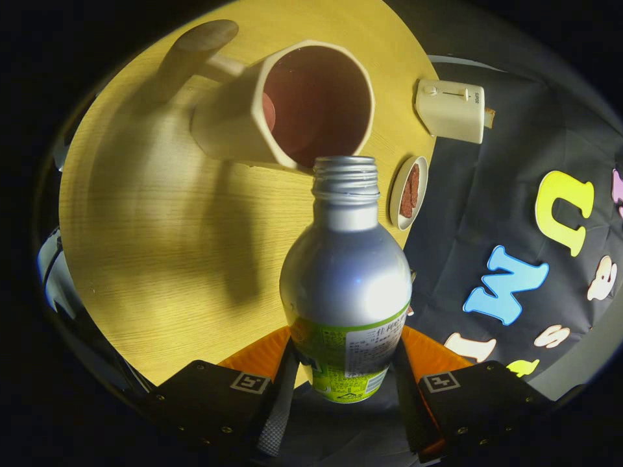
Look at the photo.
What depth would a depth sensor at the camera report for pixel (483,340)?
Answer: Looks like 57 cm.
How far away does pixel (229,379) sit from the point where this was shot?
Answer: The camera is 7 cm from pixel (229,379).
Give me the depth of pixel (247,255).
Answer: 27 cm.
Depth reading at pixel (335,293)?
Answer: Close to 8 cm.
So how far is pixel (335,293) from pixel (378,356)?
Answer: 5 cm
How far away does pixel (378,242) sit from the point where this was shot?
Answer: 8 cm, roughly.
